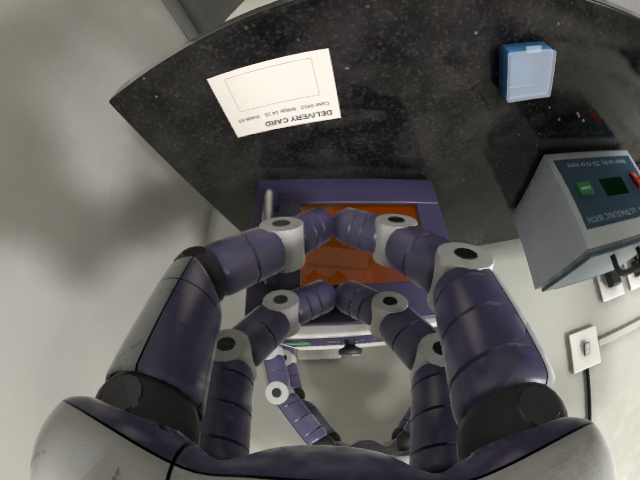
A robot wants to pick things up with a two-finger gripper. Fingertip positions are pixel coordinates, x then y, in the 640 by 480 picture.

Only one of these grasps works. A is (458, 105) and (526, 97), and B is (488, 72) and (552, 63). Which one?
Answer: B

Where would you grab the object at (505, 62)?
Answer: [[486, 70], [553, 65]]

